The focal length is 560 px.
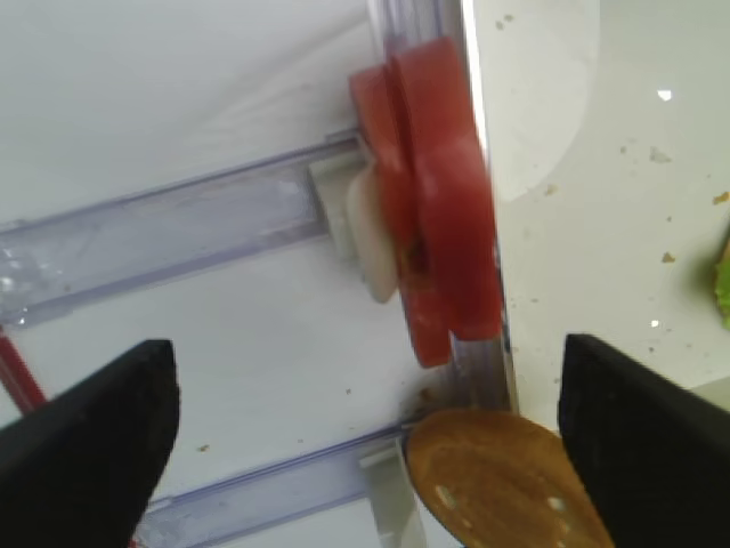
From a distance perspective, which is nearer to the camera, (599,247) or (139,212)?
(139,212)

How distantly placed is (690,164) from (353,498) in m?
0.210

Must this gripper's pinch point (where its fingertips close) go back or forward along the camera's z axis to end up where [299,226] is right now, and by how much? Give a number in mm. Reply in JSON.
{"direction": "forward", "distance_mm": 87}

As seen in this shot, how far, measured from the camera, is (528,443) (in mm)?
203

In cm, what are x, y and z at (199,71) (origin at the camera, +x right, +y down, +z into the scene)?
(-5.4, -5.6, 18.0)

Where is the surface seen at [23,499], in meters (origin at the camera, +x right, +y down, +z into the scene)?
(-0.039, 0.029, 0.064)

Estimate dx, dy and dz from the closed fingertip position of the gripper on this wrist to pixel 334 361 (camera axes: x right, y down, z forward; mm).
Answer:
(-14, 20, 115)

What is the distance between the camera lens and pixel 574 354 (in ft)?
0.351

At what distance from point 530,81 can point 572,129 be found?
0.084ft

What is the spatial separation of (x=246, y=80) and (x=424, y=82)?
7.5 cm

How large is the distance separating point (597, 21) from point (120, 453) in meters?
0.193

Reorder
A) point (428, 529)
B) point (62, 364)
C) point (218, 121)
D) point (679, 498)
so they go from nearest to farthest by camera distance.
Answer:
point (679, 498) < point (218, 121) < point (62, 364) < point (428, 529)

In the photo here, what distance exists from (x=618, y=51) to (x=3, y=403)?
10.42 inches

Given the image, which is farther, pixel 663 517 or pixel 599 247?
pixel 599 247

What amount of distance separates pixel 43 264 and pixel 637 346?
0.249 metres

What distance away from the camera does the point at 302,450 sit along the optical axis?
25.4cm

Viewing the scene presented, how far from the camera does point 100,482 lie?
0.256 feet

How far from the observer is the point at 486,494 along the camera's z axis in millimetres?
225

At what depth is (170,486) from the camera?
0.100 meters

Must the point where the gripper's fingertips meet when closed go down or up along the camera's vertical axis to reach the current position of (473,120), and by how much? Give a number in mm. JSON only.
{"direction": "up", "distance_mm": 57}

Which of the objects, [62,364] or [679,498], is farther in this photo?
[62,364]

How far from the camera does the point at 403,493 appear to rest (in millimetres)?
228

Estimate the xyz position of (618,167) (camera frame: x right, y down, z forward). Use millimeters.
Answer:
(98, -31, 218)

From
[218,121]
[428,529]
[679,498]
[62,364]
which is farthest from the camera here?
[428,529]

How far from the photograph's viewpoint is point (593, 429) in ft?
0.309

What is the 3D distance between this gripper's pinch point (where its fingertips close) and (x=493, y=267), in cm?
4.6

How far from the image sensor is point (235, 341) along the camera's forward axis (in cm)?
22.4
